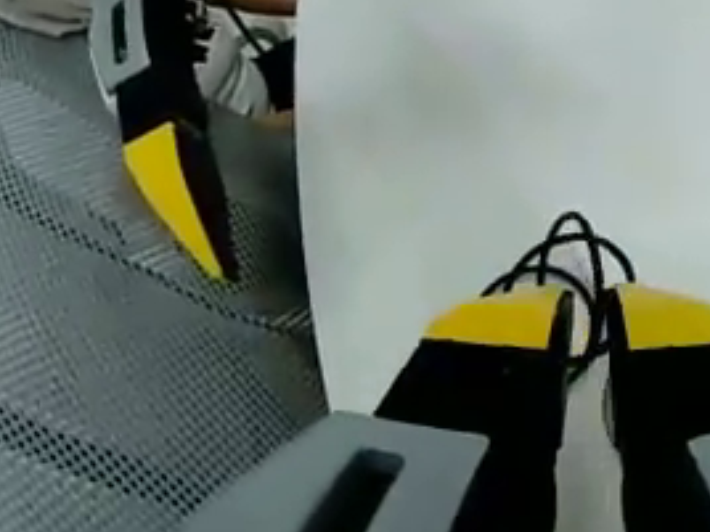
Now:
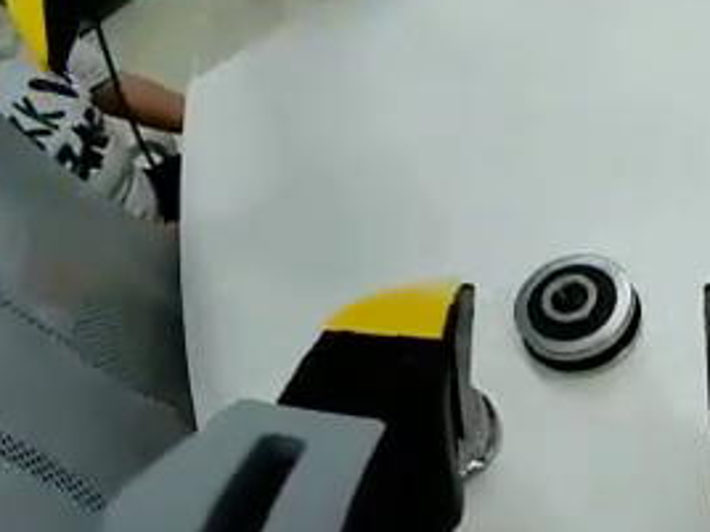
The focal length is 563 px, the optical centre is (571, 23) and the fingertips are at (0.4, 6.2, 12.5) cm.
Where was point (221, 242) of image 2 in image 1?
[341, 162]
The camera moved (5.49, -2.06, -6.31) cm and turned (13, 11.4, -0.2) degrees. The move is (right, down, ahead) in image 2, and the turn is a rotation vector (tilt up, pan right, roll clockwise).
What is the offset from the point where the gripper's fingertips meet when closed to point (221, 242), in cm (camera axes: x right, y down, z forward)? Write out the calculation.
In image 1: (341, 162)
Lens distortion: too large to triangulate
Depth ≈ 26.7 cm
Right of the camera ≈ -20.7 cm
Down from the camera ≈ 12.9 cm
Offset = (right, down, depth) - fingertips = (-20.7, 12.9, 26.7) - (0.4, 6.2, 12.5) = (-21.1, 6.7, 14.2) cm
Between the fingers? no
